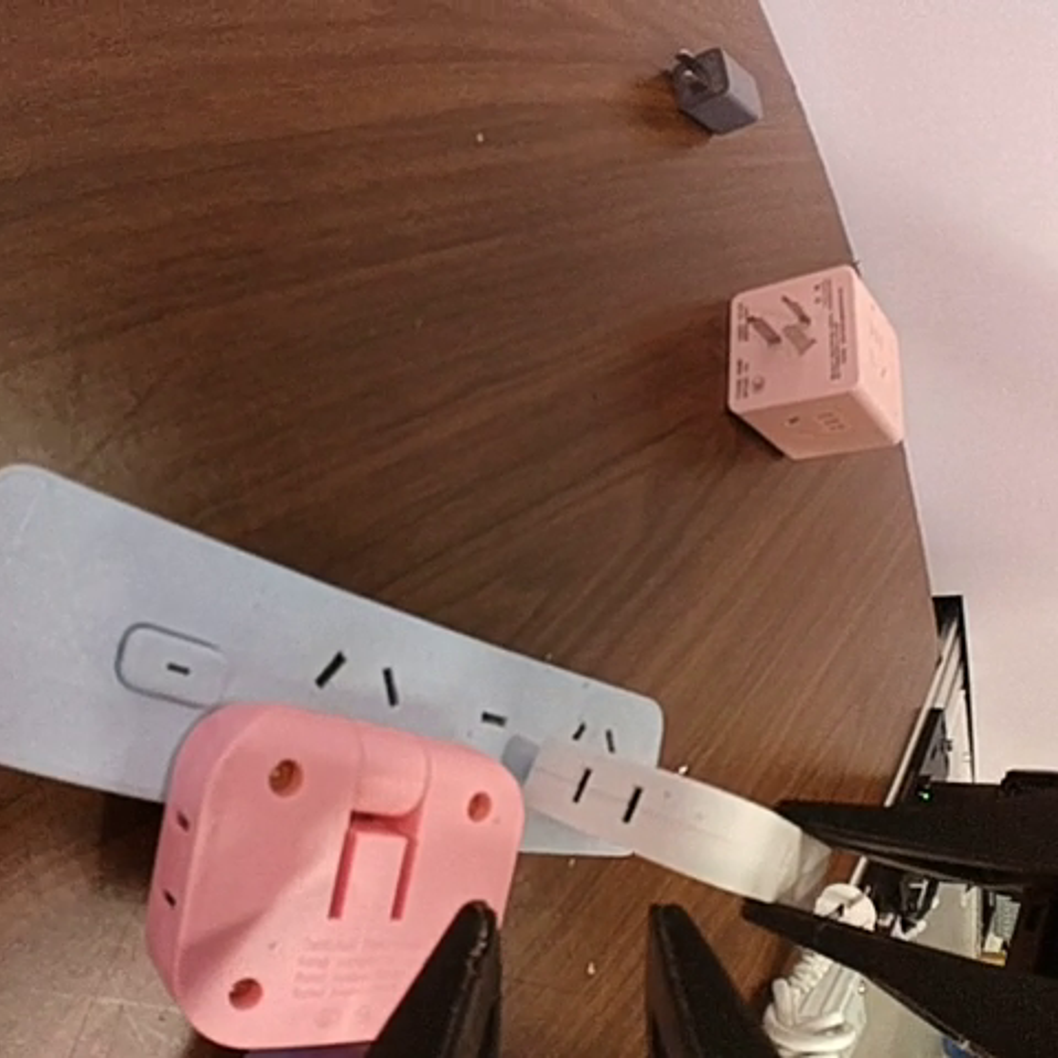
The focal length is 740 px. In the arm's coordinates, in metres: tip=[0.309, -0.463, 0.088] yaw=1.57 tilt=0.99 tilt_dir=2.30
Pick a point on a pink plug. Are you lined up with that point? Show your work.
Pink plug: pixel (329, 843)
Where the gripper would land if it went straight down: (412, 883)
Offset right in the image ≈ -0.016 m
Offset up in the image ≈ 0.009 m
Image right, in the arm's axes = (cos(yaw), sin(yaw)) = (cos(1.57), sin(1.57)) = (0.001, 1.000)
Image up, in the arm's axes = (-sin(yaw), cos(yaw)) = (-1.000, 0.001)
Move = offset right × image right + offset up × image up = -0.016 × (0.001, 1.000) + 0.009 × (-1.000, 0.001) = (-0.009, -0.016) m
New position = tip + move = (0.309, -0.463) + (-0.009, -0.016) = (0.300, -0.479) m
Distance to move = √((-0.009)² + (-0.016)²) = 0.018 m
Lined up (within 0.02 m)? 0.018 < 0.02, so yes
